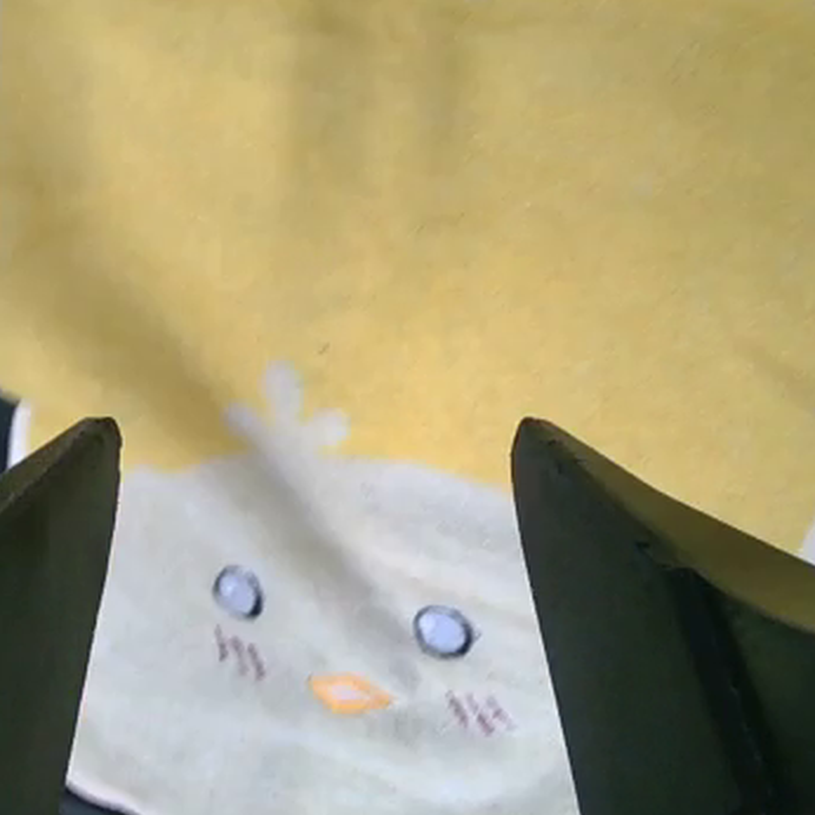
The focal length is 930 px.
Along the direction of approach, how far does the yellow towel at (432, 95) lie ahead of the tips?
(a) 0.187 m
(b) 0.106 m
(b)
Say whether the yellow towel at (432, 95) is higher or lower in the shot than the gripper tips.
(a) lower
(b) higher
(b)
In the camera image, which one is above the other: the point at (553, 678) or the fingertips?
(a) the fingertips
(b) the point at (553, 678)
(a)
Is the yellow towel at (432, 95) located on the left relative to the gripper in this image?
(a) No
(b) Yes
(a)
